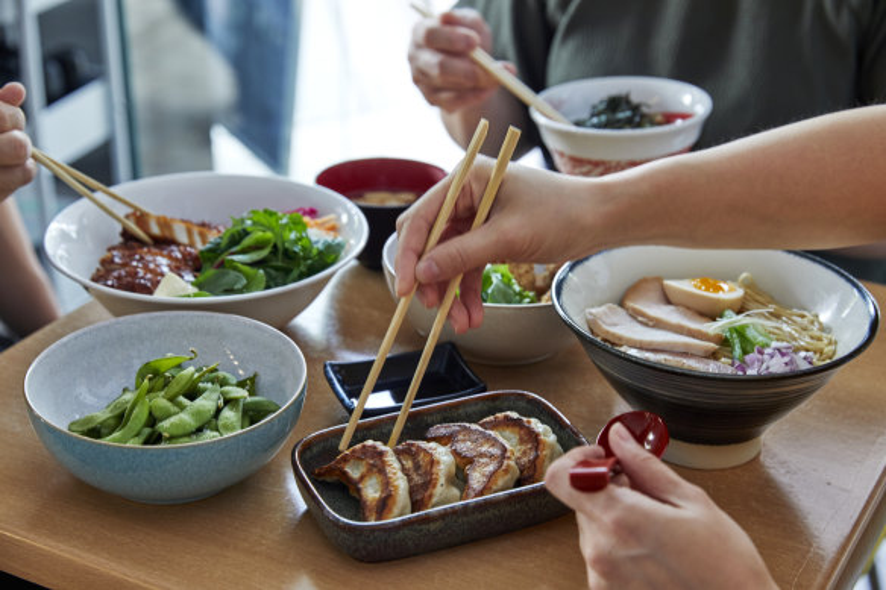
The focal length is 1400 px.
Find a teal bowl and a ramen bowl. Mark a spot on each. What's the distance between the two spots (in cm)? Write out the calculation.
Teal bowl: at (116, 366), depth ~ 87.6 cm
Ramen bowl: at (716, 398), depth ~ 79.7 cm
Difference in the image plane ~ 36.1 cm
Depth difference = 87.6 - 79.7 = 7.9 cm
Distance = sqrt(difference in the image plane**2 + depth difference**2) = sqrt(36.1**2 + 7.9**2) = 37.0 cm
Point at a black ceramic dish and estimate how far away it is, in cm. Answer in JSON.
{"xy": [434, 519], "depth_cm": 75.8}
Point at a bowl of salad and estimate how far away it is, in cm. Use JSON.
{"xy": [211, 244], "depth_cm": 101.1}
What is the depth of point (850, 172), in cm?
81.4
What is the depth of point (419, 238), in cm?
83.3
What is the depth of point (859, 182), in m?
0.814
